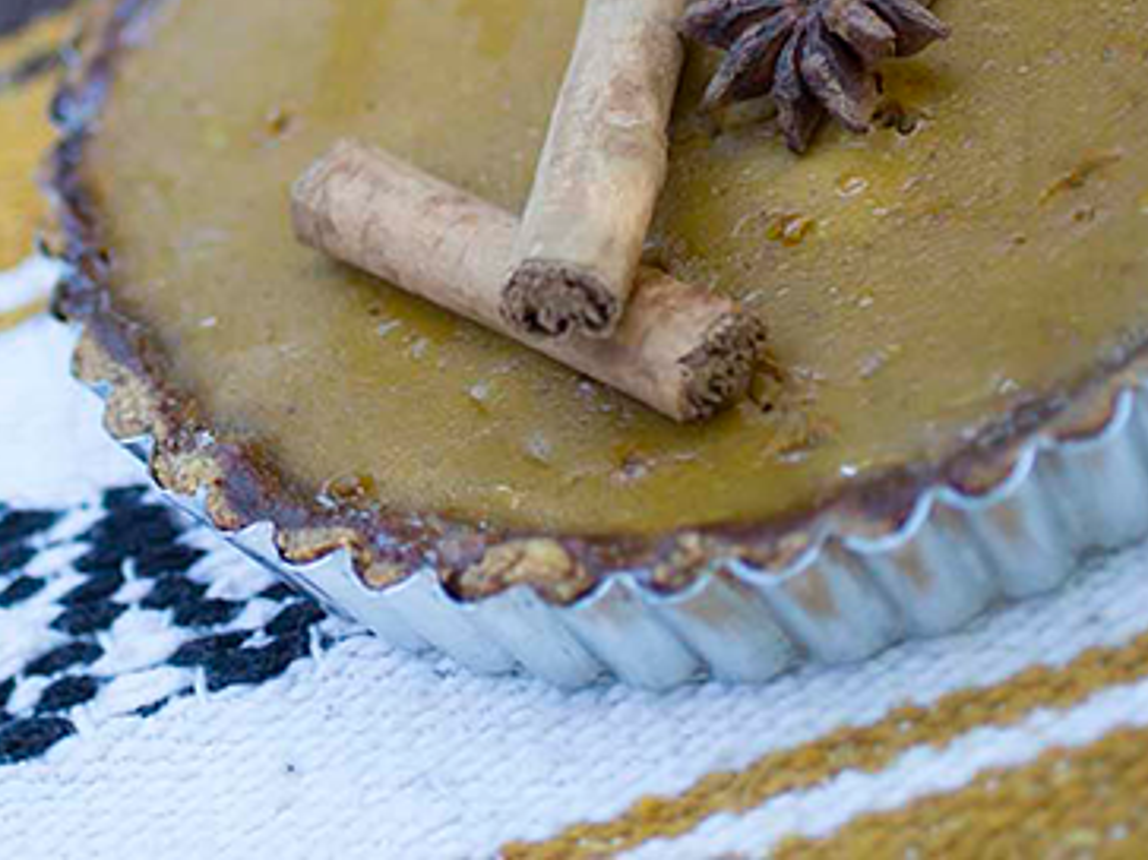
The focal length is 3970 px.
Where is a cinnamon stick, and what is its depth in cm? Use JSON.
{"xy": [475, 264], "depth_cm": 58.5}
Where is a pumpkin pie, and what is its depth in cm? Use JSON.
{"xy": [985, 162], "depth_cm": 57.5}
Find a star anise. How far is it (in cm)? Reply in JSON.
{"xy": [814, 30], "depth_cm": 58.6}
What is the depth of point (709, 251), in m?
0.585
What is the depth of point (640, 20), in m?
0.600
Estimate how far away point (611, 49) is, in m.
0.598
